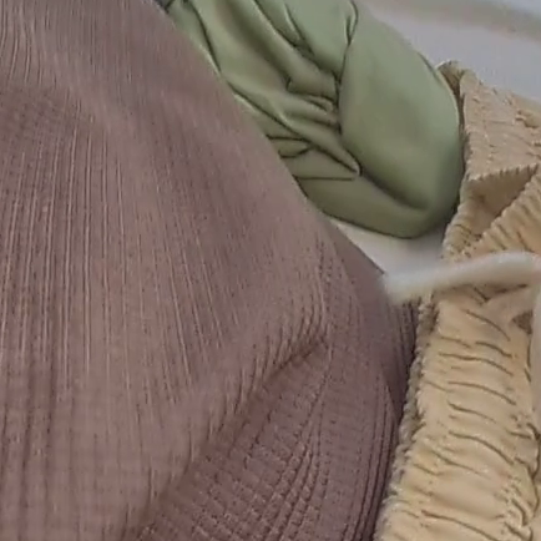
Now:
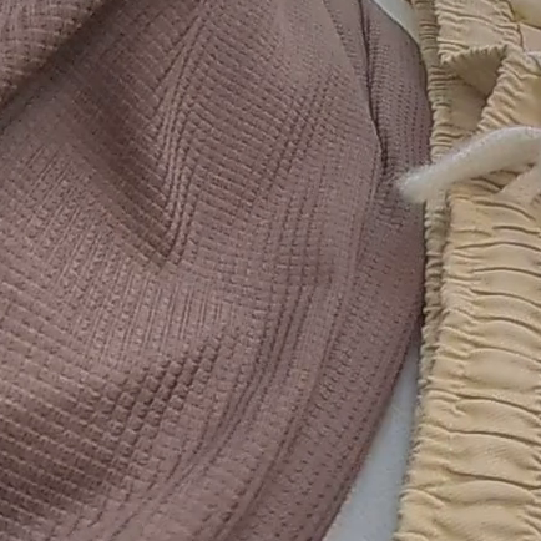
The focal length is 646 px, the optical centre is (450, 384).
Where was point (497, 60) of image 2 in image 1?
moved
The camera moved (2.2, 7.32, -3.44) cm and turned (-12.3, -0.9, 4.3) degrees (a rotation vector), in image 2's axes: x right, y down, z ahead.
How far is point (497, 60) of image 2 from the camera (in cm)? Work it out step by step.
In image 1: it moved, so can't triangulate
Estimated depth ≈ 18.6 cm
